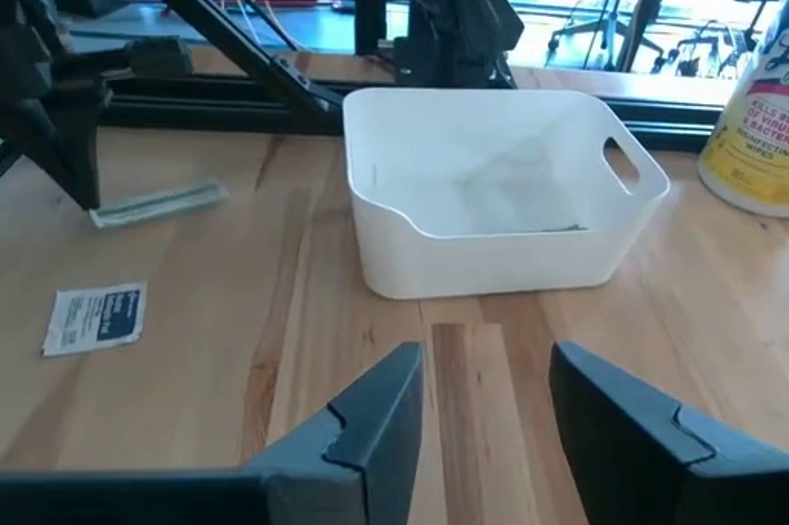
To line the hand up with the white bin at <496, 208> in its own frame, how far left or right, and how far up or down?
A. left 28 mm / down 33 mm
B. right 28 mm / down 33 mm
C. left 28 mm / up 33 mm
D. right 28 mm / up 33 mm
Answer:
B
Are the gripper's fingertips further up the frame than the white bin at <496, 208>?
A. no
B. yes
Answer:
A
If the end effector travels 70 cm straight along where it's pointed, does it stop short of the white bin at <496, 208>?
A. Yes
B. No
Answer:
B
